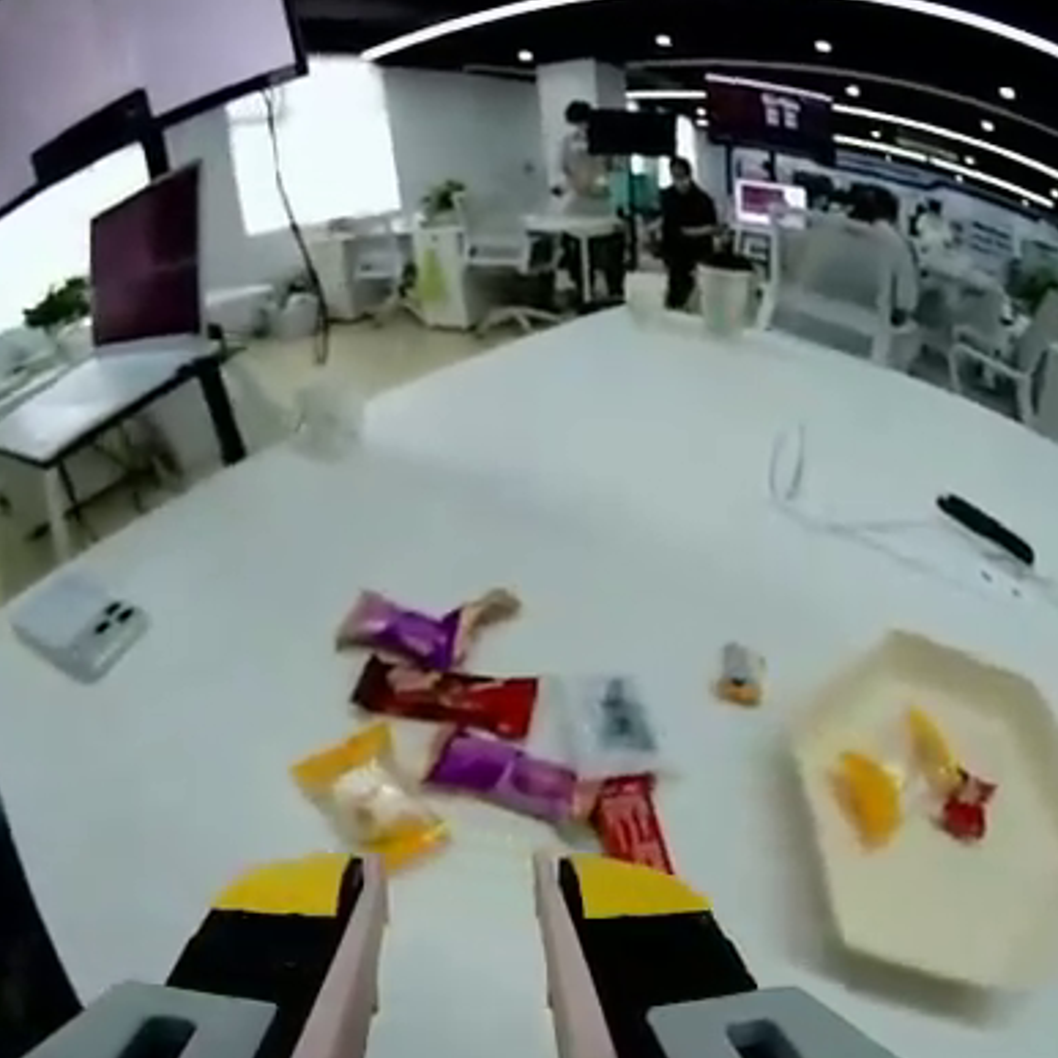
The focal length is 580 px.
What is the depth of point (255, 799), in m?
0.269
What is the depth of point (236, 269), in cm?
386.4
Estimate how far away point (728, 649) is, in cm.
31.0
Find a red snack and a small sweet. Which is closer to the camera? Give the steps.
Red snack: at (496, 706), depth ≈ 28.9 cm
Small sweet: at (351, 775), depth ≈ 25.7 cm
Compare the depths: 25.7 < 28.9
Answer: small sweet
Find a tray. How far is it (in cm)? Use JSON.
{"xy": [884, 889], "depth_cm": 18.2}
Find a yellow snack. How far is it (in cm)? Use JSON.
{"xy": [867, 785], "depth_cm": 21.0}
